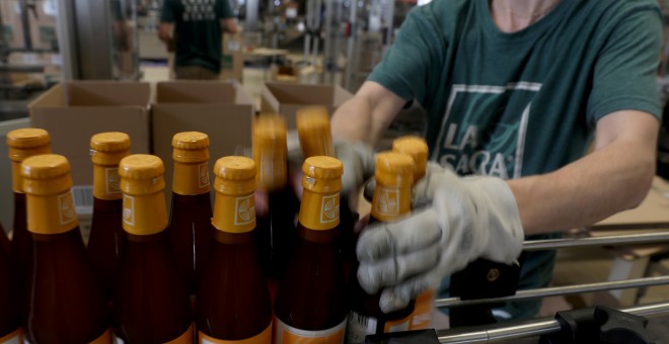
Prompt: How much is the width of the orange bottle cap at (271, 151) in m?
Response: 0.031 metres.

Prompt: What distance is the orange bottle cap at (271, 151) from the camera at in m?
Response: 0.550 metres.

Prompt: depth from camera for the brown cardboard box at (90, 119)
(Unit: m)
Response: 1.181 metres.

